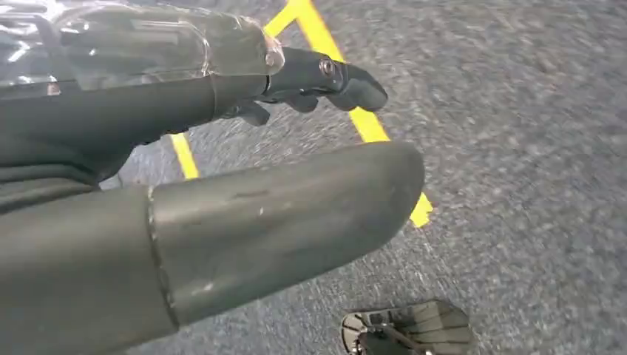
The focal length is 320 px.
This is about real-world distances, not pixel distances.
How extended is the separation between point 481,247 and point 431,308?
13.1 cm

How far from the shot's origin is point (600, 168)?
0.464 m

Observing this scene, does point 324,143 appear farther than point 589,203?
Yes

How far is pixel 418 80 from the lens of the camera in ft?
1.948

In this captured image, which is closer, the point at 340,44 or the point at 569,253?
the point at 569,253

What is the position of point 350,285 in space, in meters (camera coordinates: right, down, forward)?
(0.059, 0.201, 0.602)

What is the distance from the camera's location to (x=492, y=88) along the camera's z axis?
0.538 metres

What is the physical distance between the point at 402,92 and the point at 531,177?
10.39 inches

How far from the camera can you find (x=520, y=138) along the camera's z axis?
0.512 meters

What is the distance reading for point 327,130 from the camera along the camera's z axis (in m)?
0.660

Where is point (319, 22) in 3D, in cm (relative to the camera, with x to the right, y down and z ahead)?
(0.0, -34.8, 70.1)

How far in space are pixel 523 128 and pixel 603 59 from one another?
14.5 cm

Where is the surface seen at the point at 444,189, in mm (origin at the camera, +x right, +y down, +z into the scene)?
(219, 18, 552)

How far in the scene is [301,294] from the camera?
0.643m

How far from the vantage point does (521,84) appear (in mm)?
519

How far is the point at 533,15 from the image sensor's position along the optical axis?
0.523m

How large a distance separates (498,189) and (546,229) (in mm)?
88

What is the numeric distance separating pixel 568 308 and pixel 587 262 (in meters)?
0.074

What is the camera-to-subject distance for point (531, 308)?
0.479m

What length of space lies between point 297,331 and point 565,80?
64.9cm

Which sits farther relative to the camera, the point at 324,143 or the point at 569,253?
the point at 324,143
